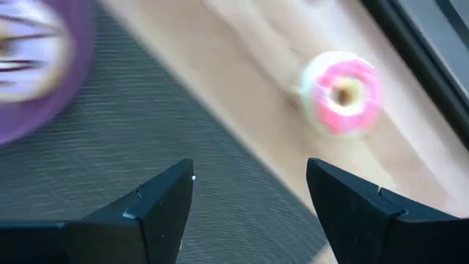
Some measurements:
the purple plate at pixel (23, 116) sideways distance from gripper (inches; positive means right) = -7.4
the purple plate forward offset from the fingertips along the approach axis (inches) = 3.7
